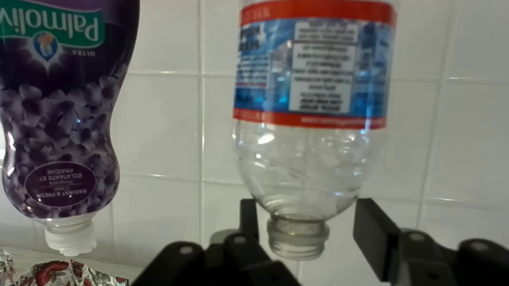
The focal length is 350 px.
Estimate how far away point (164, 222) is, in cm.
39.7
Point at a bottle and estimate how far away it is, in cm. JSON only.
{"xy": [316, 41], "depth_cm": 11.1}
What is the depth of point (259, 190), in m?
0.141
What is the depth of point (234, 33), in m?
0.330
